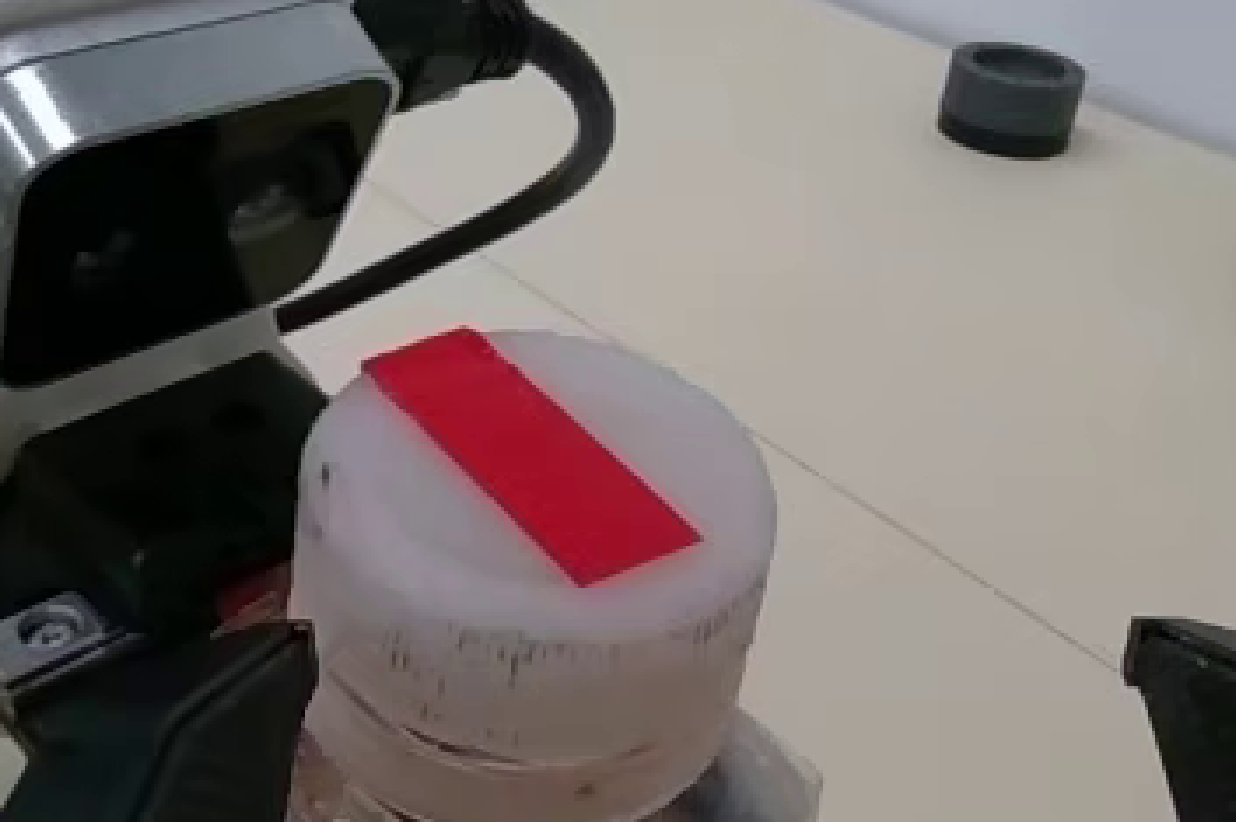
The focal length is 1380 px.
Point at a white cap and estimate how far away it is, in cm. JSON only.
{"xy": [519, 708], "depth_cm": 11.2}
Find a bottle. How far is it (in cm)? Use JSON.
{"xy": [537, 785], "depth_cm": 11.7}
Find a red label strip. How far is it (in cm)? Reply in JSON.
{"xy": [575, 498], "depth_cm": 11.8}
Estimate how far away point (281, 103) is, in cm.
13.2
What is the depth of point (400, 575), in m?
0.111
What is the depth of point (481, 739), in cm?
11.4
